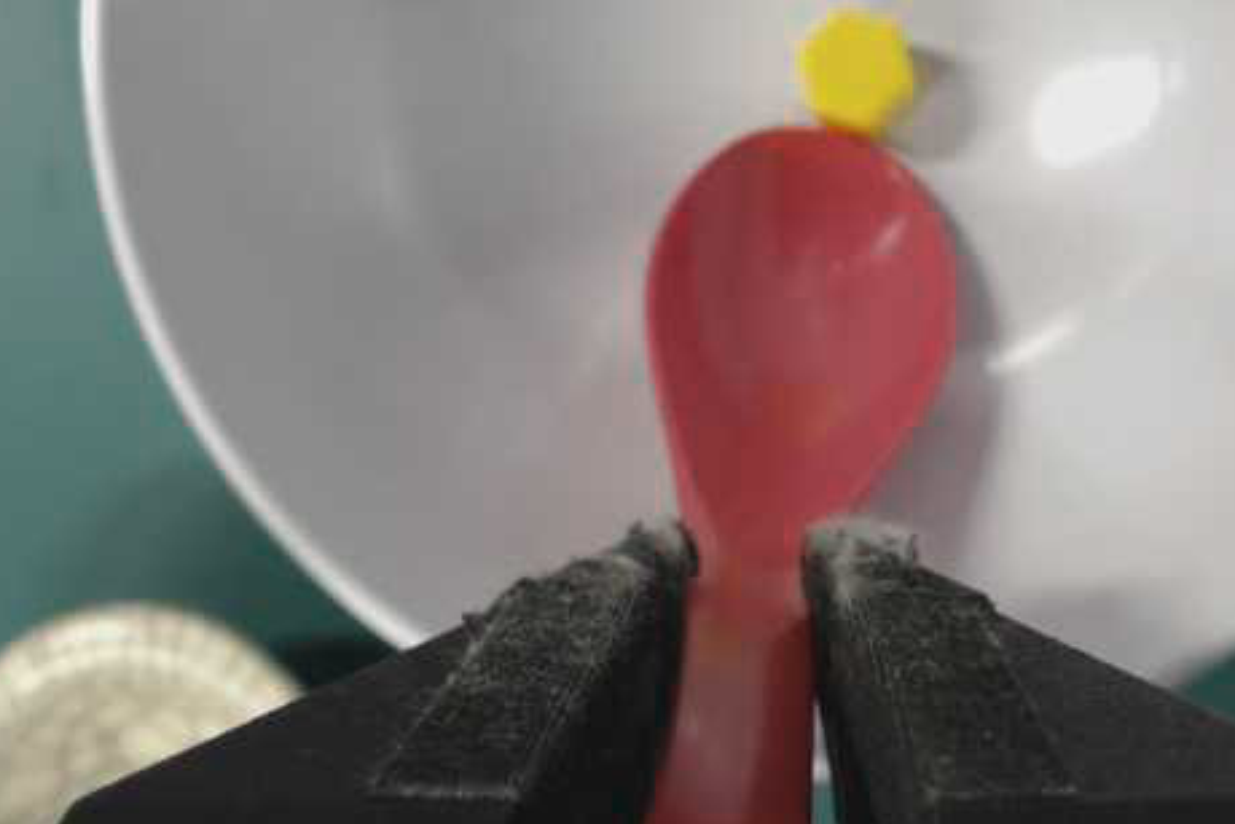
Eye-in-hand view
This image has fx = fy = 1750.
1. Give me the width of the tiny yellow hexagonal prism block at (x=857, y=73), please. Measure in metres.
0.015 m
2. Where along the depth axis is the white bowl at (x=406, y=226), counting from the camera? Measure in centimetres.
21.2 cm
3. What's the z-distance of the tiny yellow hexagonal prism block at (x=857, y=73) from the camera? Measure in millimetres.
210 mm
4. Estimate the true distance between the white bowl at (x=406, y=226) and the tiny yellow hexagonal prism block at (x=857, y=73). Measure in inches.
2.3 in
